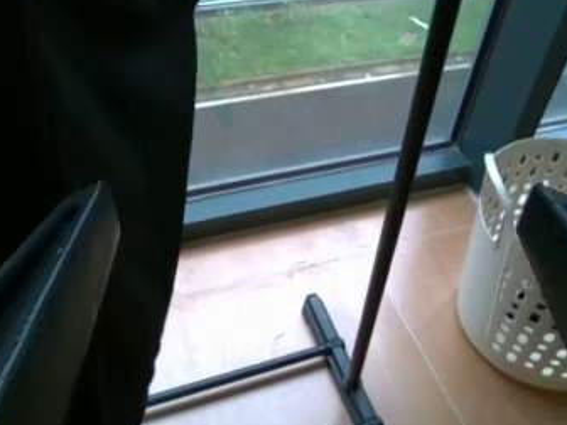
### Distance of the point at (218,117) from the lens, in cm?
roughly 110 centimetres

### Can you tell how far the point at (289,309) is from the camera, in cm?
roughly 105 centimetres

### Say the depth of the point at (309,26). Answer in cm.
roughly 104 centimetres

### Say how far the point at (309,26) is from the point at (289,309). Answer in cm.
roughly 53 centimetres

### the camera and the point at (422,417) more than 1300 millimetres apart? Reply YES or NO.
NO

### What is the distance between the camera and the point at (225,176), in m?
roughly 1.21 metres

